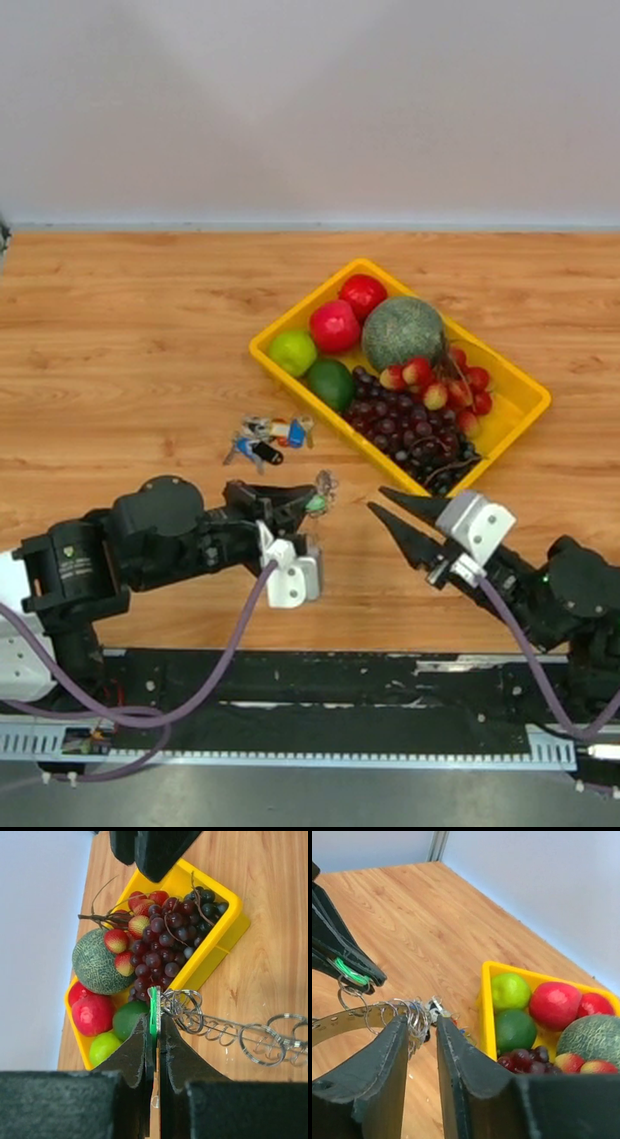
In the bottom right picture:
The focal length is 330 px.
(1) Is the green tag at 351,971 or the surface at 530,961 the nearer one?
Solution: The green tag at 351,971
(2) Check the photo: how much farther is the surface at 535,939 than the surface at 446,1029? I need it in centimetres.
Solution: 67.5 centimeters
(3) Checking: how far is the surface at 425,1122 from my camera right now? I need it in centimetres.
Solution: 38.7 centimeters
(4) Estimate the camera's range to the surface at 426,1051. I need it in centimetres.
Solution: 46.1 centimeters
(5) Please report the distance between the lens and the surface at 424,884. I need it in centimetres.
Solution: 82.1 centimeters
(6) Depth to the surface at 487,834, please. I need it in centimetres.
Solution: 85.2 centimeters
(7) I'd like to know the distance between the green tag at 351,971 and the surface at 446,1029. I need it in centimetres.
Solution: 9.4 centimeters
